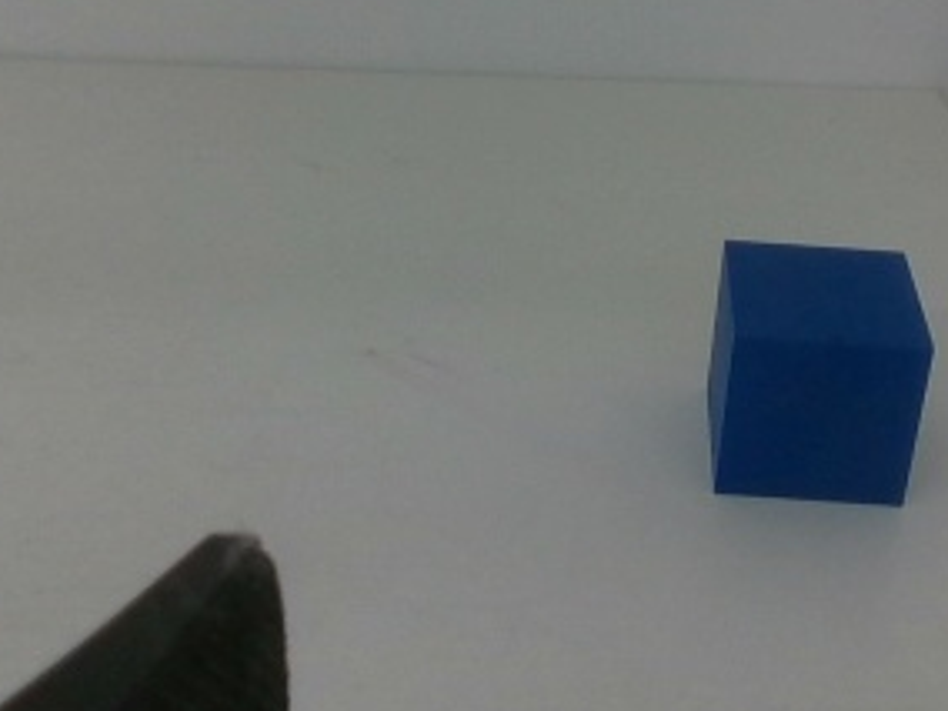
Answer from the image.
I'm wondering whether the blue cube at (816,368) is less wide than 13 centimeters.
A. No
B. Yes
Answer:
B.
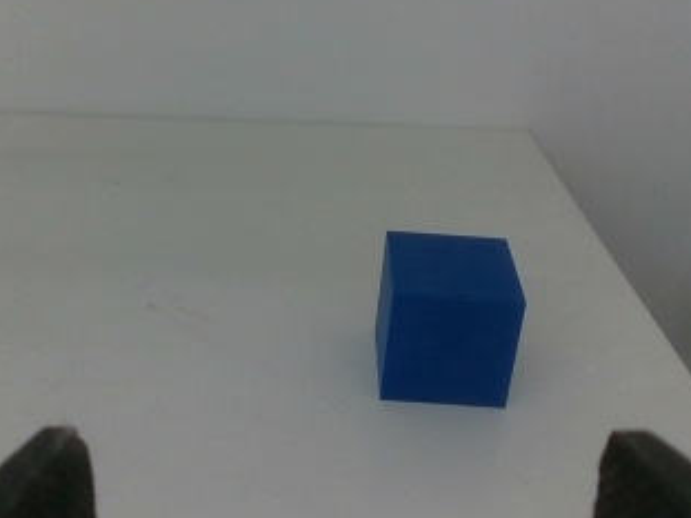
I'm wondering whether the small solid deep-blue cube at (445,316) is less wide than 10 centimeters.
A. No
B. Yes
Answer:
B.
